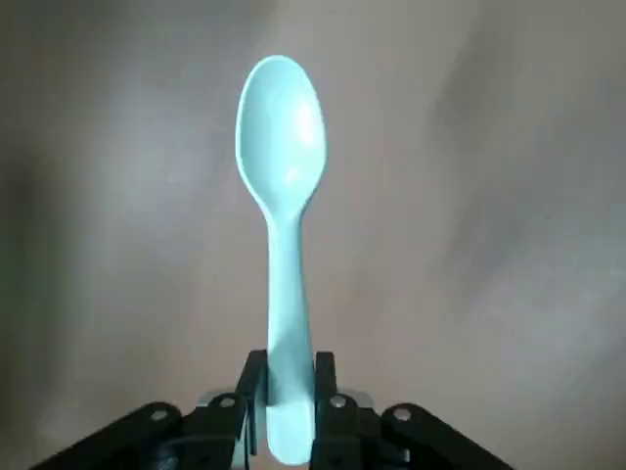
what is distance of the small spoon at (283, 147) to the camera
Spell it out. six inches
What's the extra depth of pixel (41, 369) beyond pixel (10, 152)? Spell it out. four inches
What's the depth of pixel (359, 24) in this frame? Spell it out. nine inches
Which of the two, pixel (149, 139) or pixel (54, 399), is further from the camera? pixel (54, 399)
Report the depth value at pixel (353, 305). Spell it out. twelve inches
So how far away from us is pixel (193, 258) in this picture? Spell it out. twelve inches
